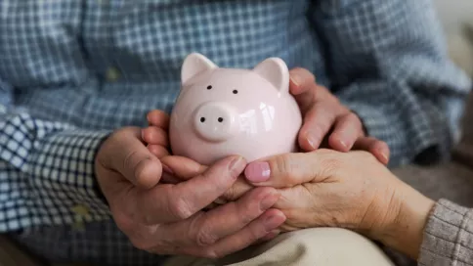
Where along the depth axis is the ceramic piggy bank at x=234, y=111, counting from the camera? 63.7 cm
